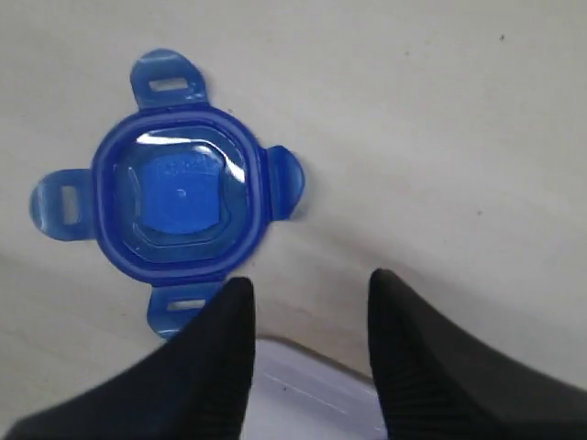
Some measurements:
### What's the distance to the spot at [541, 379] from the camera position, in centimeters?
6.7 cm.

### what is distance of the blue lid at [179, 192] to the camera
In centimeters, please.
20.7 cm.

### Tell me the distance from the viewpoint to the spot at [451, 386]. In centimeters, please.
6.4 cm.

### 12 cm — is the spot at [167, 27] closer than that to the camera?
No.

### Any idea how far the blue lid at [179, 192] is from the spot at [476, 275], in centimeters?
13.5 cm.

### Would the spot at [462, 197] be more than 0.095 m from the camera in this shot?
Yes.

